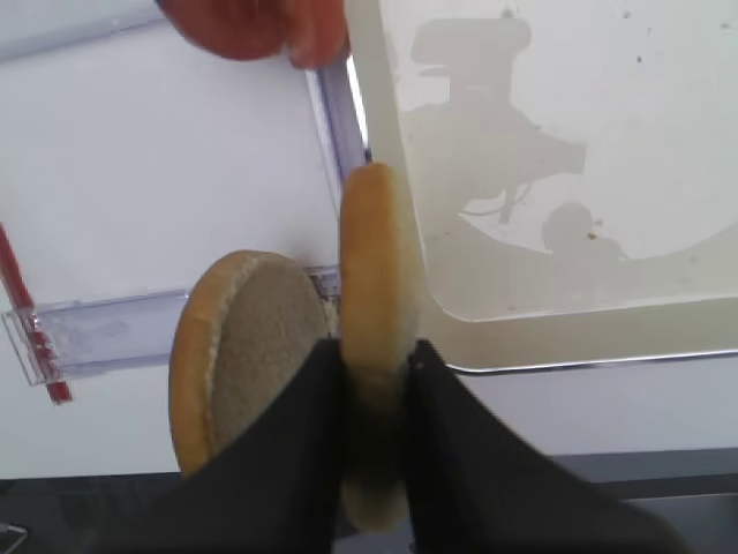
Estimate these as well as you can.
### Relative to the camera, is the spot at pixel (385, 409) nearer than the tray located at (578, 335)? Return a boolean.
True

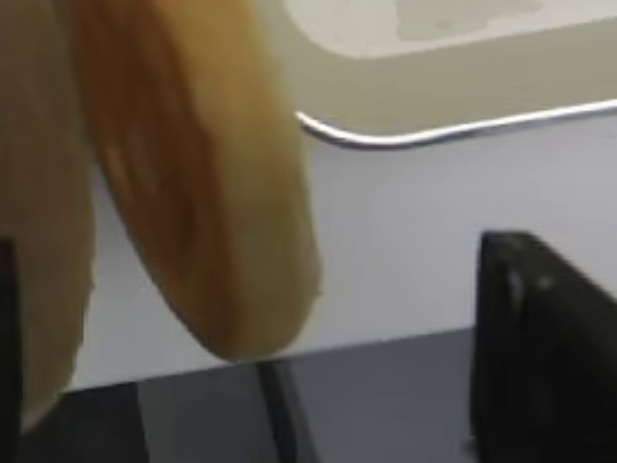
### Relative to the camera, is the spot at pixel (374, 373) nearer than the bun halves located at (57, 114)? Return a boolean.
False

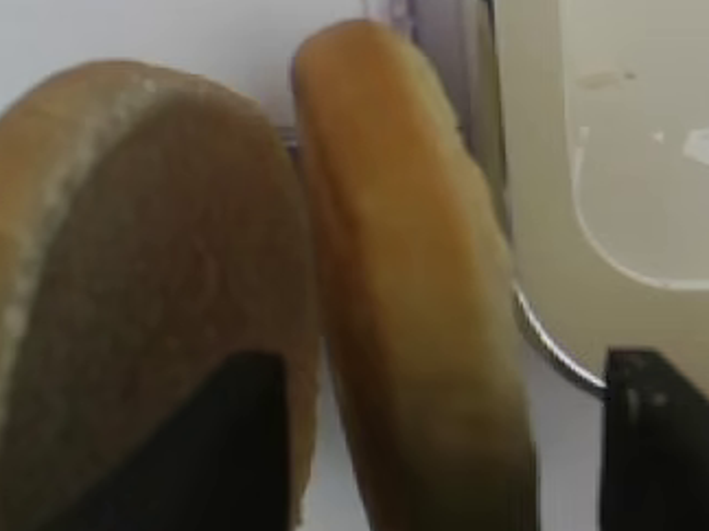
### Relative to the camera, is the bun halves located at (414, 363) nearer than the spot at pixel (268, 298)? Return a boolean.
True

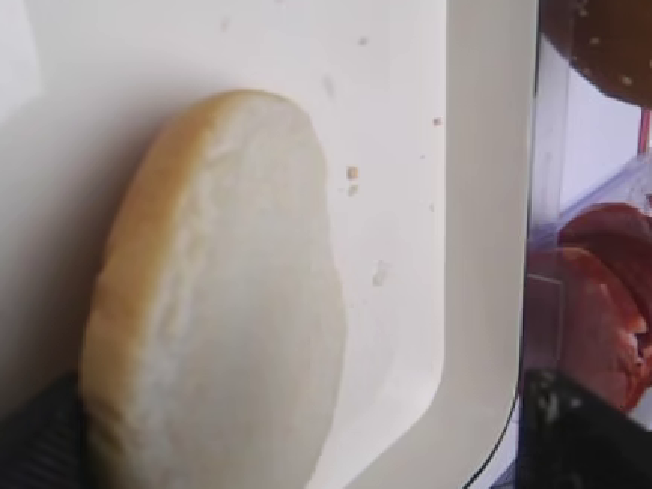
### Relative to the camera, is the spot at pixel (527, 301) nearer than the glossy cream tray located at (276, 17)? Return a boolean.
False

